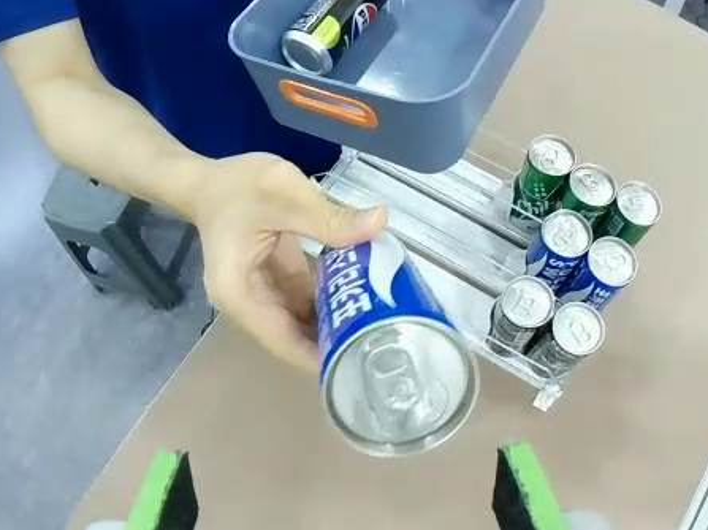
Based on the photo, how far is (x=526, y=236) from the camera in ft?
2.219

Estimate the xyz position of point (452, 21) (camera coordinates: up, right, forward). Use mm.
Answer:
(229, 92, 498)

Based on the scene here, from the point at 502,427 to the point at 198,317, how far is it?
3.877ft

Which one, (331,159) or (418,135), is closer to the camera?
(418,135)

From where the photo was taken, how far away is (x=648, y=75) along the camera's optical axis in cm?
78.6

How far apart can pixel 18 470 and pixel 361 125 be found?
1595 millimetres

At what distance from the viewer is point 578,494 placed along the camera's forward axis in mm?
558

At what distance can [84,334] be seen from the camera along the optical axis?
62.81 inches

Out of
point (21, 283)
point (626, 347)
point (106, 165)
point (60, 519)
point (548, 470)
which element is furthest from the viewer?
point (21, 283)

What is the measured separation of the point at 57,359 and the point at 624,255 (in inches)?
62.90

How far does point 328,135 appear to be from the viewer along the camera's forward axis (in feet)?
1.451

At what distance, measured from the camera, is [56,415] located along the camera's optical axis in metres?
1.491

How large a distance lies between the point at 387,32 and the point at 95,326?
56.28 inches

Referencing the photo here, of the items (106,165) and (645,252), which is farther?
(645,252)

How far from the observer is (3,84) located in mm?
2083

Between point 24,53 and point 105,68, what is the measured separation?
0.128 m

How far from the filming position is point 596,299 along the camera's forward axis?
1.766 feet

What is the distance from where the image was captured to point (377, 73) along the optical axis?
1.596ft

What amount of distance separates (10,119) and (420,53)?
7.007ft

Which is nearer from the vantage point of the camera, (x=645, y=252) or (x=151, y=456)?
(x=151, y=456)

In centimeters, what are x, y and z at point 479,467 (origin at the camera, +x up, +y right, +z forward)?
(-21.7, 13.5, 57.8)

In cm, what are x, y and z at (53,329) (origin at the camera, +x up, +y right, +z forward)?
(-19.8, -94.0, 160.7)

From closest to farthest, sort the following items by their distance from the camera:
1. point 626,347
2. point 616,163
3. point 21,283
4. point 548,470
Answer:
point 548,470 < point 626,347 < point 616,163 < point 21,283
